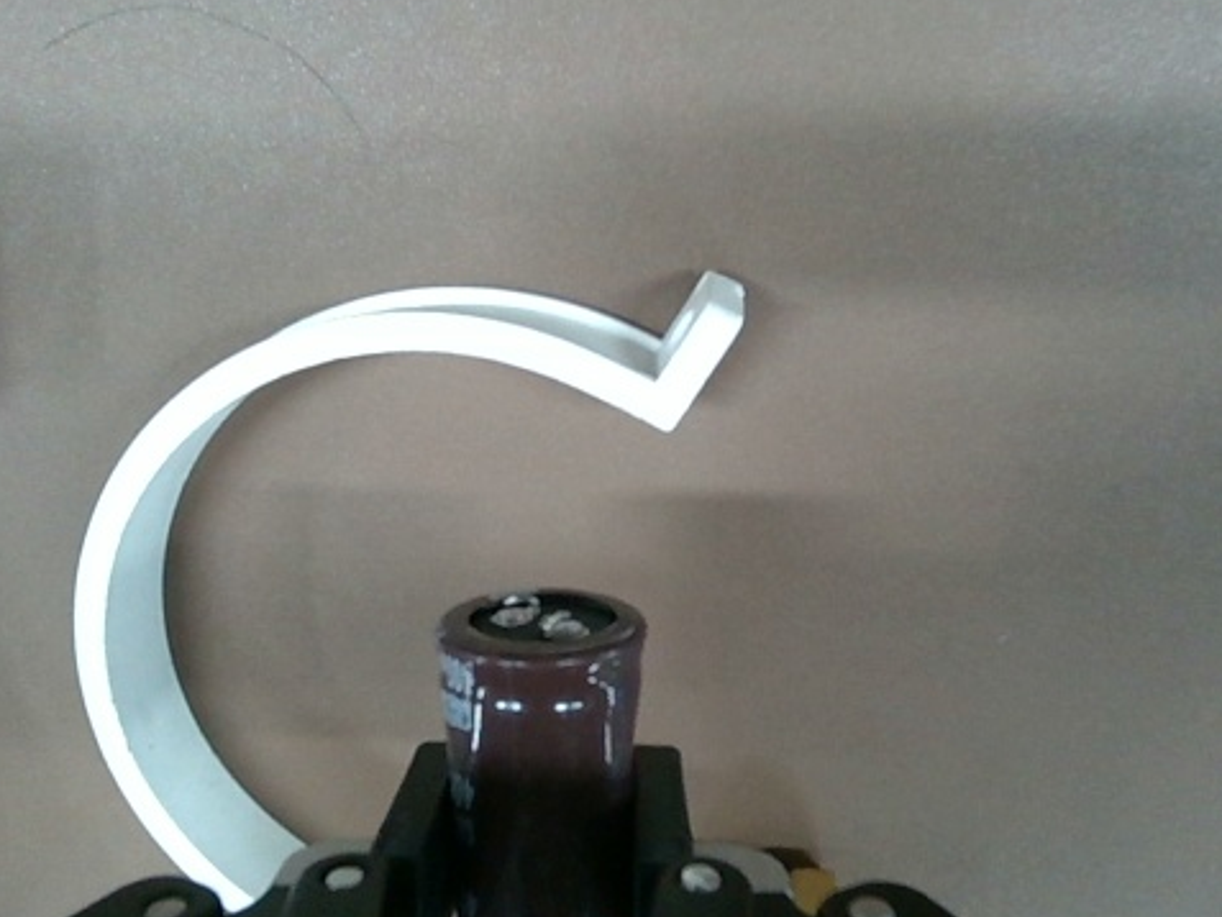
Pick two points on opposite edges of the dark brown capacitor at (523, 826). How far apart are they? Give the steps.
Real size ≈ 2.4 cm
Edge pixels: (457, 826), (631, 826)
Apparent size = 631 − 457 = 174 px
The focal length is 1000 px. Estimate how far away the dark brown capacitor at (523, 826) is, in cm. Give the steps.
Distance from the camera = focal length × real size ÷ apparent size = 1000 × 2.4 ÷ 174 = 13.8 cm
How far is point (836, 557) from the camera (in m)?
0.215
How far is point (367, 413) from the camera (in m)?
0.212
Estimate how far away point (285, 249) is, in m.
0.202
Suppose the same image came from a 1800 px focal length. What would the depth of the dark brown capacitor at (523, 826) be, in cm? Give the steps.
Distance from the camera = focal length × real size ÷ apparent size = 1800 × 2.4 ÷ 174 = 24.8 cm
